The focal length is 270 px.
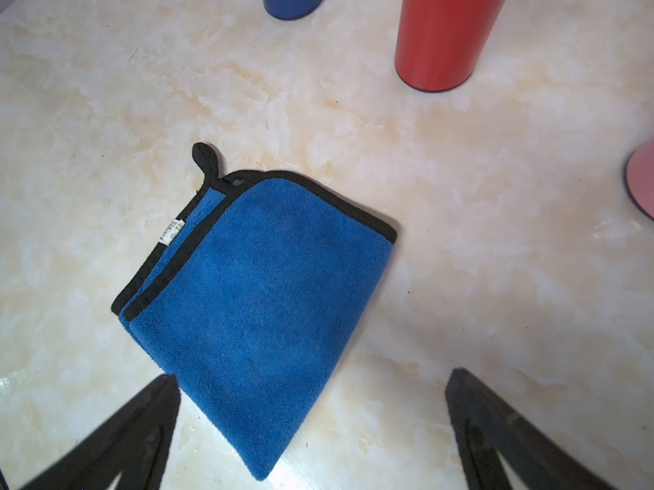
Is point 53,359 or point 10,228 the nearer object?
point 53,359

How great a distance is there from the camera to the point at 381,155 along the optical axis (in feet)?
0.834

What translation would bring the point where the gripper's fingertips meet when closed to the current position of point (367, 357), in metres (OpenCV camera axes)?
(0.033, 0.027, 0.103)

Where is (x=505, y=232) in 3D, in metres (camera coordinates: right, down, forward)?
(0.138, -0.009, 0.222)

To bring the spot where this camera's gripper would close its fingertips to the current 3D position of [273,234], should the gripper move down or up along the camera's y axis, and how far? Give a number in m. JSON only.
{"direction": "up", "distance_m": 0.056}

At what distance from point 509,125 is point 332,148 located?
0.160 metres

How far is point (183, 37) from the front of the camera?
1.122 feet

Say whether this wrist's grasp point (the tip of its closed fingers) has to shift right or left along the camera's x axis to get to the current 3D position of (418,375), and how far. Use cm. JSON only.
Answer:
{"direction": "right", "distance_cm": 6.7}

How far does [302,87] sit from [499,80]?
0.196m

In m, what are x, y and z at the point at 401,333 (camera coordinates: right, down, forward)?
(0.053, 0.059, 0.203)

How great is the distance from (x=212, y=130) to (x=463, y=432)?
0.301 m

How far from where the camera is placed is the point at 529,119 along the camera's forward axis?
0.838ft

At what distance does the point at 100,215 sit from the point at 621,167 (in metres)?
0.462

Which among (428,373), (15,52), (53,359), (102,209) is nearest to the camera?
(428,373)

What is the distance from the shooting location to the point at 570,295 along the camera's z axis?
20.4 cm

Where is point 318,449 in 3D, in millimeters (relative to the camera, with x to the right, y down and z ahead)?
(-6, 125, 184)

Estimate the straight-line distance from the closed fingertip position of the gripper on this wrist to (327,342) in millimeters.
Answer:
100

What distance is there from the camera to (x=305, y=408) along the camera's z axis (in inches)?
7.23

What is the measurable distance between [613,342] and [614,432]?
1.95 inches

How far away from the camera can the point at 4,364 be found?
0.219 m

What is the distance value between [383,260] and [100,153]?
1.033 ft

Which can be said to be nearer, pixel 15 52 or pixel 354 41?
pixel 354 41

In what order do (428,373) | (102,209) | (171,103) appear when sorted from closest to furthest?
(428,373)
(102,209)
(171,103)

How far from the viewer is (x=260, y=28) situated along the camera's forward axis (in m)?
0.332

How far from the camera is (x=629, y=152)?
238mm

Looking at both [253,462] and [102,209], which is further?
[102,209]

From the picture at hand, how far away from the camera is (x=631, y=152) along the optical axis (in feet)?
0.779
